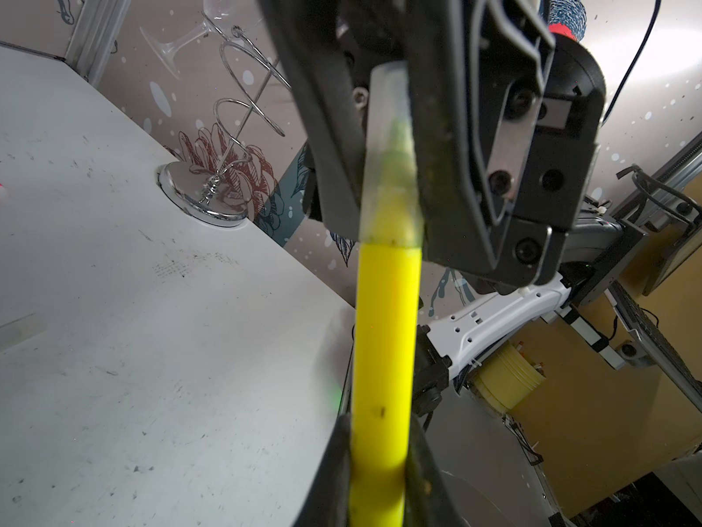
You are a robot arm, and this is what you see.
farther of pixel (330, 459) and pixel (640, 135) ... Pixel (640, 135).
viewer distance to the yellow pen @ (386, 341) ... 68 mm.
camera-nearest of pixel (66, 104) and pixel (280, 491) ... Pixel (280, 491).
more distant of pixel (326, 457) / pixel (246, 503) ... Pixel (246, 503).
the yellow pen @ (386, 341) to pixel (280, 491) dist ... 309 mm.
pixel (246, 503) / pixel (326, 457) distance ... 271 mm.
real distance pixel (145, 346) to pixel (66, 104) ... 432 mm.
